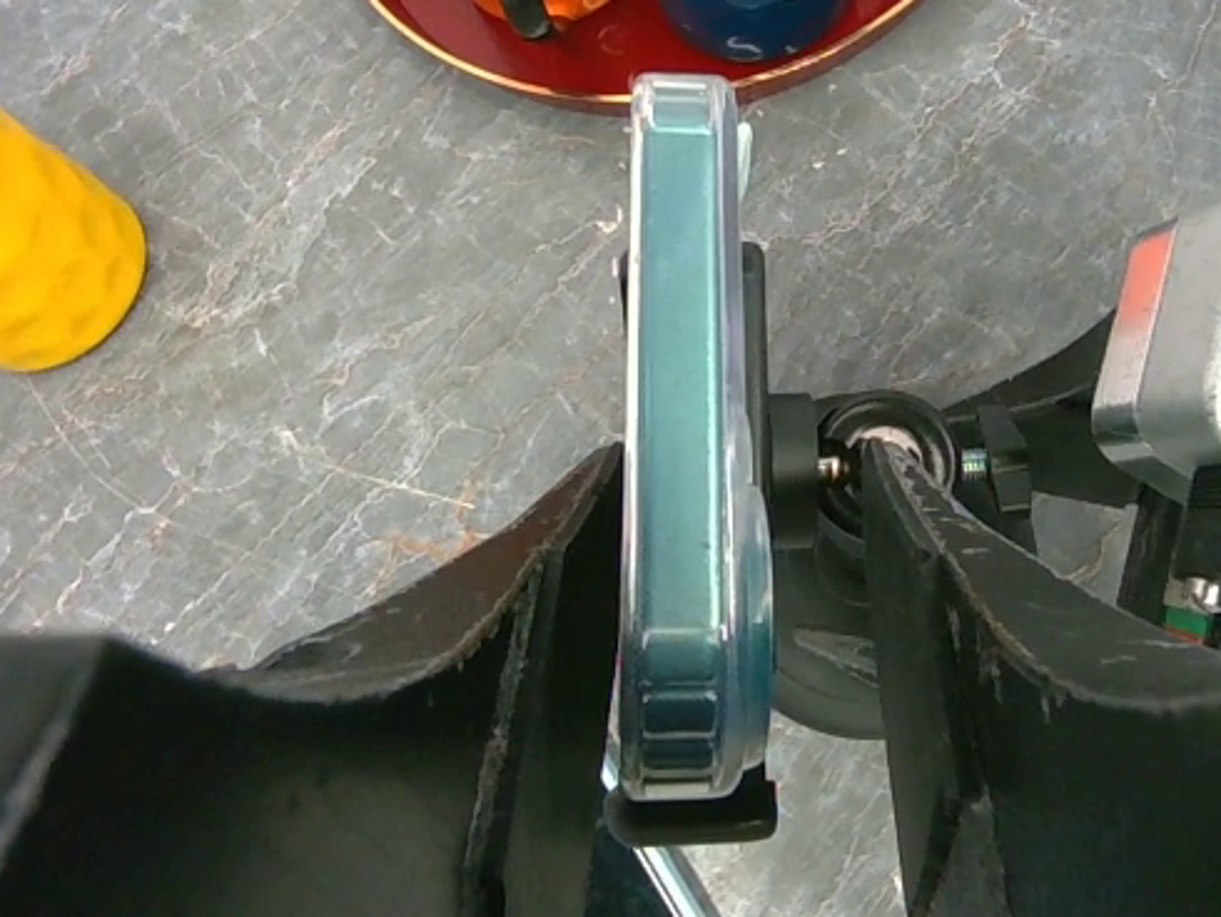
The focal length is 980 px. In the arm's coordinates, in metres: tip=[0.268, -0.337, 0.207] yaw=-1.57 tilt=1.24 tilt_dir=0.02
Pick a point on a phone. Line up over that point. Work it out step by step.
Phone: at (686, 370)
Spot straight below the gripper: (746, 469)
Gap right in the picture ≈ 0.000 m
Gap up in the picture ≈ -0.004 m
Picture right, in the arm's axes = (cos(yaw), sin(yaw)) = (cos(-1.57), sin(-1.57)) = (0.001, -1.000)
Picture up, in the arm's axes = (-sin(yaw), cos(yaw)) = (1.000, 0.001)
Move = gap right · picture right + gap up · picture up = 0.000 · (0.001, -1.000) + (-0.004) · (1.000, 0.001) = (-0.004, 0.000) m
New position = tip + move = (0.268, -0.337) + (-0.004, 0.000) = (0.264, -0.337) m
Length of the move = √((-0.004)² + 0.000²) = 0.004 m
Already lined up (within 0.02 m)? 0.004 < 0.02, so yes
